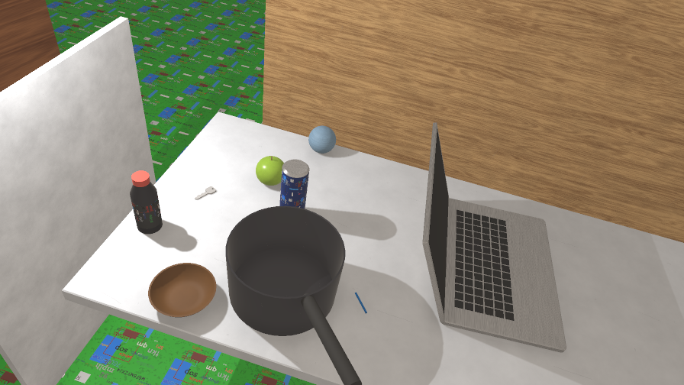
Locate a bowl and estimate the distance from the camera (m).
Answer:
(182,289), 0.870 m

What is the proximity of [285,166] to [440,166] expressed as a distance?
32.0cm

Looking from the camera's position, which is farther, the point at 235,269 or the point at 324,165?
the point at 324,165

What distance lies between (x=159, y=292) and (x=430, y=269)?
18.32 inches

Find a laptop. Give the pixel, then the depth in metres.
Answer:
(489, 266), 0.993 metres

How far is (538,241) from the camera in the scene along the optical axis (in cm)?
106.8

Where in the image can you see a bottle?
[145,203]

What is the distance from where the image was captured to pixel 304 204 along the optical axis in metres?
1.005

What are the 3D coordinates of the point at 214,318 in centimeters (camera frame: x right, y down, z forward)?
(-21.8, 21.5, 84.3)

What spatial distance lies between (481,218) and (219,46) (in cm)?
211.3

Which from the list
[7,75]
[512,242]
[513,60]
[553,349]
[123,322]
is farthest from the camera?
[7,75]

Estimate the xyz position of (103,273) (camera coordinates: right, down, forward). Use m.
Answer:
(-0.426, 0.144, 0.879)

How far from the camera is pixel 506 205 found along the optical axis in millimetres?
1158

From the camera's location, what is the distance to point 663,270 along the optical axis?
106.9 centimetres

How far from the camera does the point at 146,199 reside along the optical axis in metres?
0.895

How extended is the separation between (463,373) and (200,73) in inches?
84.17

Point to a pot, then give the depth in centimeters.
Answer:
[288,269], 93.4 centimeters

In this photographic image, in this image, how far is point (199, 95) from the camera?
2385 mm

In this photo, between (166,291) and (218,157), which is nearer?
(166,291)

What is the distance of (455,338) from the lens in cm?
87.7

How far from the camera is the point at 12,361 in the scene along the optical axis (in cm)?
112.5
